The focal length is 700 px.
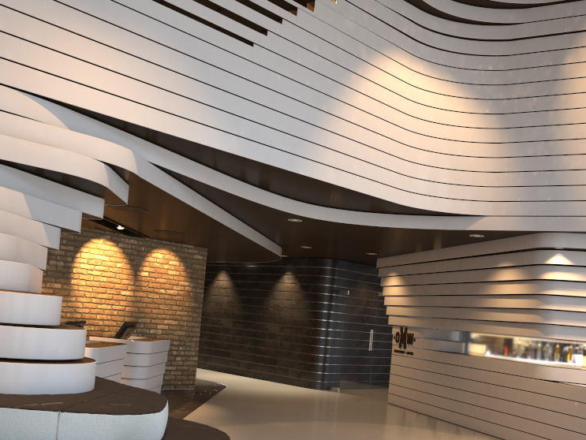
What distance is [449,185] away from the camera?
28.3 ft

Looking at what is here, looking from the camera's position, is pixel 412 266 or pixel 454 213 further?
pixel 412 266

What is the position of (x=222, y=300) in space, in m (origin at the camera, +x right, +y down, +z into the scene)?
(-1.65, 1.88, 16.28)

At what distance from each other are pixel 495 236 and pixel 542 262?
779 mm

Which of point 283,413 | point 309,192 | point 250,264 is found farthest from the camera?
point 250,264

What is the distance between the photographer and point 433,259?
1108 cm

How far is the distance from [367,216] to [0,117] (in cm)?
505

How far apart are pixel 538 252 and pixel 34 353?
21.4ft

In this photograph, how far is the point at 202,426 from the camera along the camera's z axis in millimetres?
4075

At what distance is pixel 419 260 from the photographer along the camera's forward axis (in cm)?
1156

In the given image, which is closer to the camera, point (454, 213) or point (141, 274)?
point (454, 213)

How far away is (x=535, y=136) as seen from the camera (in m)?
8.40

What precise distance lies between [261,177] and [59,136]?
8.56 ft

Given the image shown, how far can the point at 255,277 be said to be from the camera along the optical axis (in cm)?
1560

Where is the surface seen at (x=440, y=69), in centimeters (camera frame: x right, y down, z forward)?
(181, -182, 878)

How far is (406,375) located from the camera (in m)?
12.0

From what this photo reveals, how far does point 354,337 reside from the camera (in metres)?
13.8

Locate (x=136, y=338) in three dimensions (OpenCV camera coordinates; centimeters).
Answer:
(-245, 186, 1083)

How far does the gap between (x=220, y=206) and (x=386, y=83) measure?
2441mm

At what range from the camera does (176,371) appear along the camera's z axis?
1198 centimetres

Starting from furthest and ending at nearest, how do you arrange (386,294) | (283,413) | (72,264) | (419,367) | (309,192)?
(386,294)
(419,367)
(72,264)
(283,413)
(309,192)

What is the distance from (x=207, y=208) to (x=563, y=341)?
4.90m
